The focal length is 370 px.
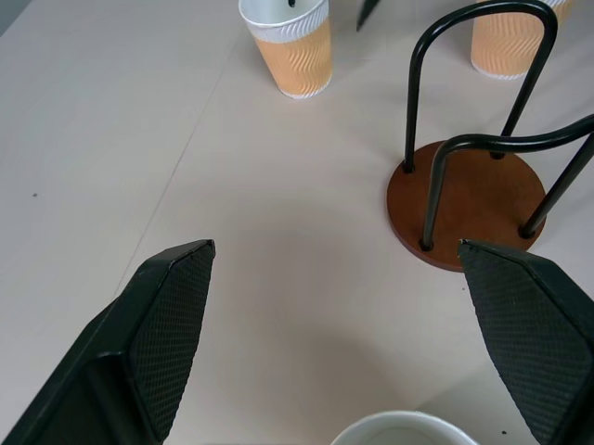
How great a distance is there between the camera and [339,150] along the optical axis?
308mm

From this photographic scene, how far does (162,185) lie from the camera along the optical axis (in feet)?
1.113

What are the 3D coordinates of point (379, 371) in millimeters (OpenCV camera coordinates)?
(51, 93, 230)

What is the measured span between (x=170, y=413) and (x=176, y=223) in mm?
258

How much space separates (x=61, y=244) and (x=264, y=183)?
202mm

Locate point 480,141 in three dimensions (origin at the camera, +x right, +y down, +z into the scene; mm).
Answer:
(72, -33, 143)

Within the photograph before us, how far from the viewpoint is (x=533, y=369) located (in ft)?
0.232

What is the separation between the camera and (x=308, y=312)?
0.253m

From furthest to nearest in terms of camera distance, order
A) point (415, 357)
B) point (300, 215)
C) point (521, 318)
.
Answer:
point (300, 215), point (415, 357), point (521, 318)

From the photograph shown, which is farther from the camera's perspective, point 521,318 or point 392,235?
point 392,235

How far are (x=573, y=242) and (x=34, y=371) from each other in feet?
1.336

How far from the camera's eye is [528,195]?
246mm

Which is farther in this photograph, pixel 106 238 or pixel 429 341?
pixel 106 238

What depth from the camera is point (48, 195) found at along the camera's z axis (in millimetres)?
371

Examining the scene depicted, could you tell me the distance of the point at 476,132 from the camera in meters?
0.286

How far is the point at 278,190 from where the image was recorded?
0.999ft

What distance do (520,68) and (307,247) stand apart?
221mm

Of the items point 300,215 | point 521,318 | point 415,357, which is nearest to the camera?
point 521,318

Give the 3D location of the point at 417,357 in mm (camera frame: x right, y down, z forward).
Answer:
(75, 83, 228)

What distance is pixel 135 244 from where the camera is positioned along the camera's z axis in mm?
318

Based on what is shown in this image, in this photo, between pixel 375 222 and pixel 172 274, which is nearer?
pixel 172 274

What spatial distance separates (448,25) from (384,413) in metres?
0.180

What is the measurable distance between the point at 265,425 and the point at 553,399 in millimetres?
198
